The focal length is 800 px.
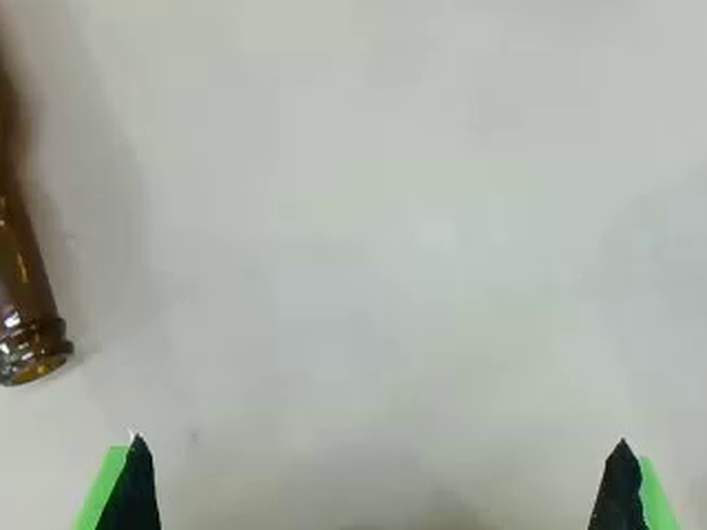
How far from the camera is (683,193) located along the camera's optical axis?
23.7 centimetres

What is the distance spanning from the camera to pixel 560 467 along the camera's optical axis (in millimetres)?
234

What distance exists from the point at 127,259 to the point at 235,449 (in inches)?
2.80

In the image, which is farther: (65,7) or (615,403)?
(65,7)

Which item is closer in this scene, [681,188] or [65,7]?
[681,188]

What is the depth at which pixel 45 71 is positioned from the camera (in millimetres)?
267

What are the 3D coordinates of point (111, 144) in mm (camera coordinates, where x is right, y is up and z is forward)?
(-81, 41, 261)

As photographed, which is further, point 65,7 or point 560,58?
point 65,7

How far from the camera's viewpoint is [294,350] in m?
0.246

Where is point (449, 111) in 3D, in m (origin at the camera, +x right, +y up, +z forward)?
(0.030, 0.048, 0.248)

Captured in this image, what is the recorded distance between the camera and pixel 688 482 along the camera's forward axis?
0.228 metres

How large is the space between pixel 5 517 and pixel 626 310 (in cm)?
21.8

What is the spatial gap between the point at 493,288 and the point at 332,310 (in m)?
0.050

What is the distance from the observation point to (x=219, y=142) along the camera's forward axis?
0.839 feet

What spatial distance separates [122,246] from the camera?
0.256m

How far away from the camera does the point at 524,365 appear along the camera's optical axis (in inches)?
9.36

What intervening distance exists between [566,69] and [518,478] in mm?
128

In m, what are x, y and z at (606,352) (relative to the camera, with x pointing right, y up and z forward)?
(0.077, -0.026, 0.235)

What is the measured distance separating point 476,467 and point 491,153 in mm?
96

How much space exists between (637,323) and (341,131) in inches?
4.32

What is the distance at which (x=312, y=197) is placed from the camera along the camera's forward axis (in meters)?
0.250
